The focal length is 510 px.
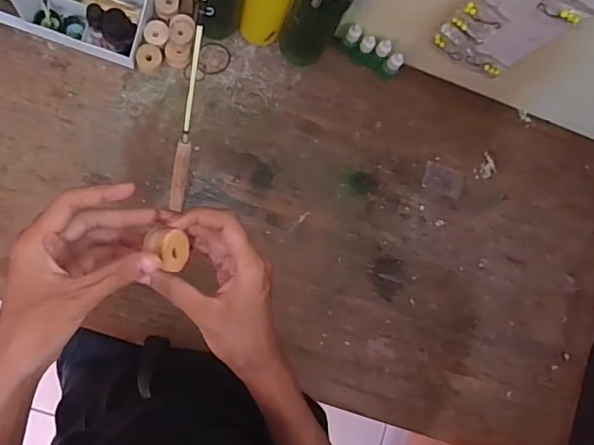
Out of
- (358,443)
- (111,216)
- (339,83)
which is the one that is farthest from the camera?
(358,443)

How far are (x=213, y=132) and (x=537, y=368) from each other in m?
0.57

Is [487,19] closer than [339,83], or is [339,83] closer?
[487,19]

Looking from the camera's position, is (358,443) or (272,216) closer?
(272,216)

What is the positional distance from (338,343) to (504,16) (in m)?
0.44

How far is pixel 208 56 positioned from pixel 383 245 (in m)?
0.36

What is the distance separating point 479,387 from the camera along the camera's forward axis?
741 millimetres

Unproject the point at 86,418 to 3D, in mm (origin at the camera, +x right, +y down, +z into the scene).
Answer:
(-219, 203, 508)

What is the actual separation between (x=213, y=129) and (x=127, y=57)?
0.471 feet

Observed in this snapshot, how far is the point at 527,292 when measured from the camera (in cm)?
76.8

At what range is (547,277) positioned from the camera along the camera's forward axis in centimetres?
77.1

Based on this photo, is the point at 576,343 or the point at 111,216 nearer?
the point at 111,216

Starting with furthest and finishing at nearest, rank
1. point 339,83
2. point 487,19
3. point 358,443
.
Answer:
point 358,443 → point 339,83 → point 487,19

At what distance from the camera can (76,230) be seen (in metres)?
0.37

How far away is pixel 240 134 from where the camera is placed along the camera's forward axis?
703 millimetres

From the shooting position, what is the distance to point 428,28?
26.14 inches

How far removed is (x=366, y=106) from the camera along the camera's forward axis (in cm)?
75.0

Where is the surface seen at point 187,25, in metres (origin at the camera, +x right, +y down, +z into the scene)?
(-0.144, -0.256, 0.660)

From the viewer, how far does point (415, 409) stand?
2.337ft

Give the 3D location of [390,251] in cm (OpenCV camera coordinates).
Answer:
(12.9, 4.1, 72.8)

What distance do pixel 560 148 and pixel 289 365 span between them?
511 millimetres

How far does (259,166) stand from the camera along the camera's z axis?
2.318 ft

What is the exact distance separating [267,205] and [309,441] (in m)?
0.36
